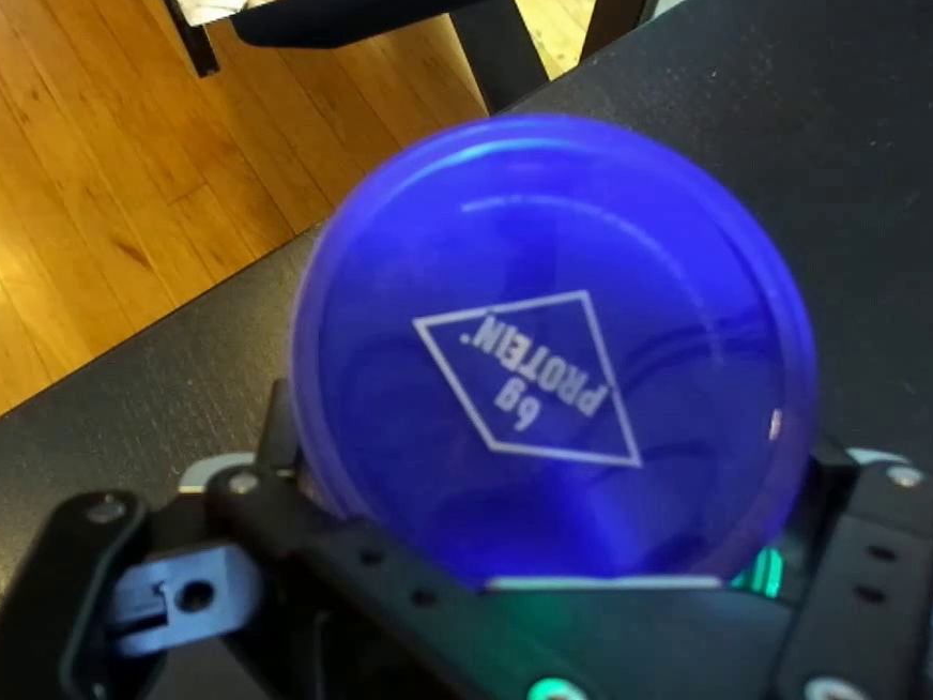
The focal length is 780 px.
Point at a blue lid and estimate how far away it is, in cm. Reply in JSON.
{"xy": [556, 353], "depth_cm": 14.1}
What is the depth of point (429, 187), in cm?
14.5
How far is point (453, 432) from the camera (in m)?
0.137
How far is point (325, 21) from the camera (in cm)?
37.5
